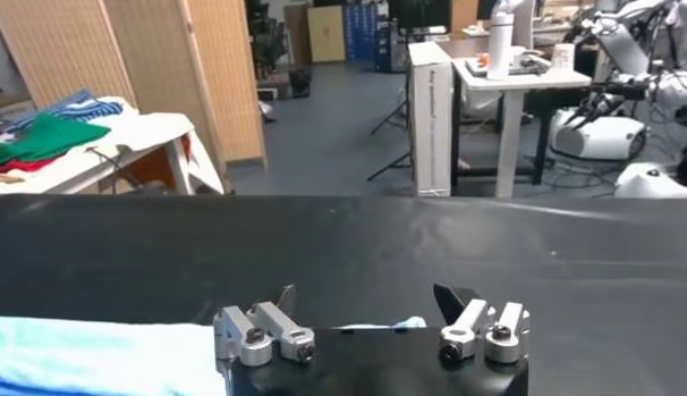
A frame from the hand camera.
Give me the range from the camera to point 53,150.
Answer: around 0.87 m
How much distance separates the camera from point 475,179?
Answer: around 2.38 m
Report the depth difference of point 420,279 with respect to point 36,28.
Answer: around -1.59 m
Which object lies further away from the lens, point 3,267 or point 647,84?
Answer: point 647,84
